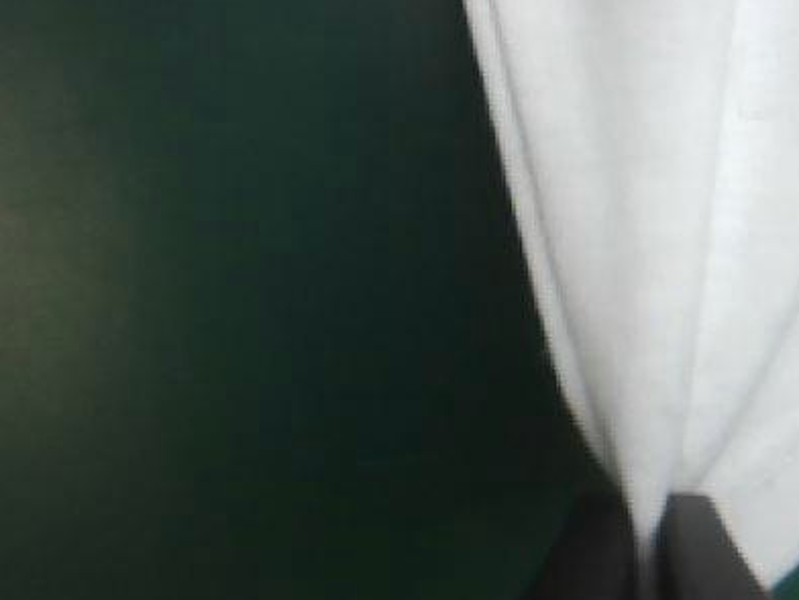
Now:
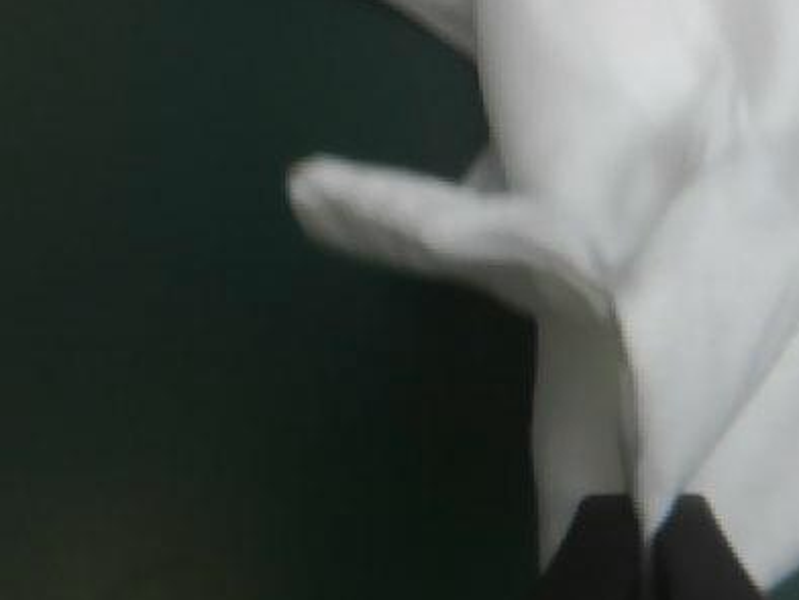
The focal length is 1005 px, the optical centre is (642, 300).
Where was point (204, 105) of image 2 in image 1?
out of view
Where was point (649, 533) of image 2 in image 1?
on the gripper
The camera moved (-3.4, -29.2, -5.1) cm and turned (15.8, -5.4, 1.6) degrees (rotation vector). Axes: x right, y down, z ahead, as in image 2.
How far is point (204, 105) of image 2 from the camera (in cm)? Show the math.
Match in image 1: out of view, so can't triangulate
Estimated depth ≈ 21.2 cm
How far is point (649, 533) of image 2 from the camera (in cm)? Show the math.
Match in image 1: it moves with the camera, so can't triangulate
Estimated depth ≈ 10.4 cm
